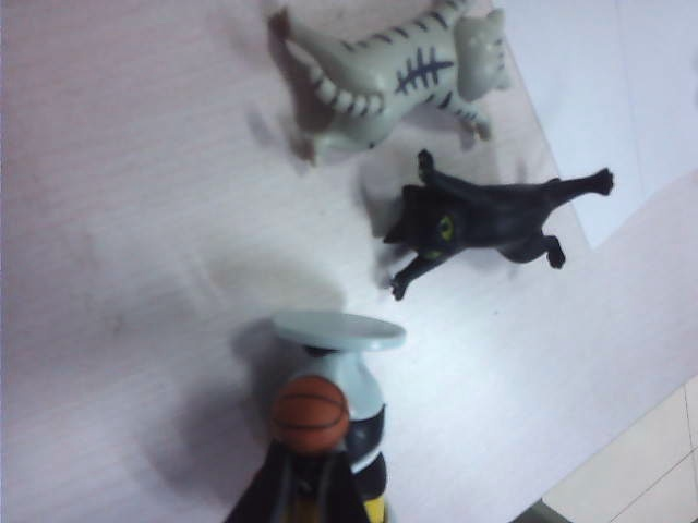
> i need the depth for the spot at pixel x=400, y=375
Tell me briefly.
I'd estimate 14.5 centimeters.
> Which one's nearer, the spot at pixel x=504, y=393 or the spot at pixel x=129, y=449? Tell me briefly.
I'd say the spot at pixel x=129, y=449.
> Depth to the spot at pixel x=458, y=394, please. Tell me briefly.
The camera is 15.6 centimeters from the spot at pixel x=458, y=394.
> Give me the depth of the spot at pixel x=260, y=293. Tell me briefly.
Estimated at 12.1 centimeters.
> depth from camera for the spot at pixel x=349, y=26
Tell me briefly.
Somewhere near 11.5 centimeters.
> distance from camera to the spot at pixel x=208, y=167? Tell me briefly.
It's about 10.9 centimeters away.
